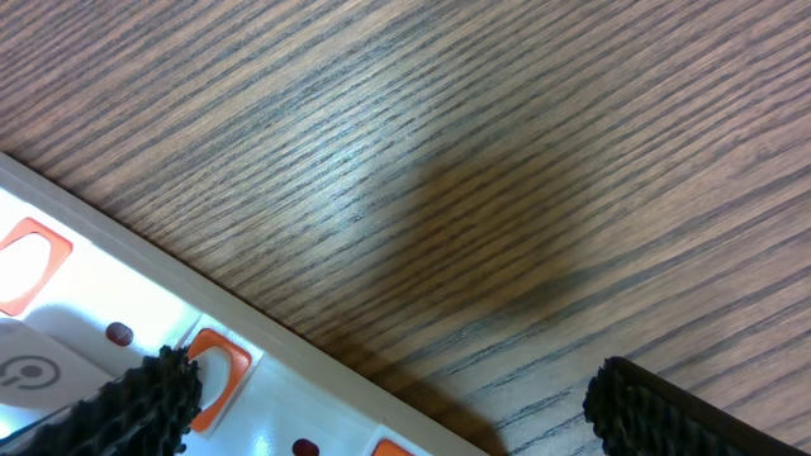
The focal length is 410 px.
what correction lines the end effector up with the orange-rimmed switch located at [29, 227]? horizontal and vertical
A rough figure will do.
=> Left 0.09 m / up 0.03 m.
